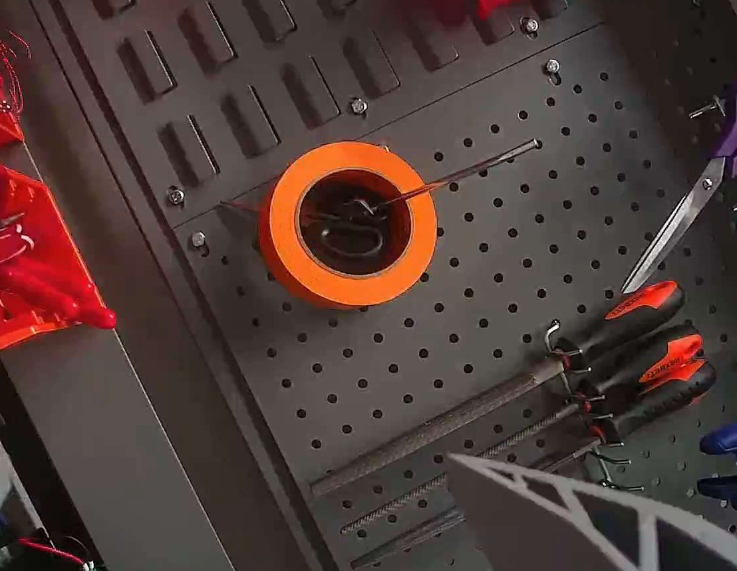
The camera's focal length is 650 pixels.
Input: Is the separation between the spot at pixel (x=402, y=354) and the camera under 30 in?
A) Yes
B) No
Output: A)
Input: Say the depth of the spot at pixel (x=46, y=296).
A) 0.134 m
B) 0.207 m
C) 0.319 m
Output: C)
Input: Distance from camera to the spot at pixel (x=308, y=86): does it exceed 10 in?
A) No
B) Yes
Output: B)
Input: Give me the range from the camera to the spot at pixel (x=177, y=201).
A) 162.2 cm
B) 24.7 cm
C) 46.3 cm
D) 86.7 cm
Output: C)
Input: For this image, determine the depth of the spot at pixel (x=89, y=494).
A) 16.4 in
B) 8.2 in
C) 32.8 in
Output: A)
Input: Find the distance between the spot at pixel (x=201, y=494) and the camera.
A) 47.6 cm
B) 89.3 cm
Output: A)
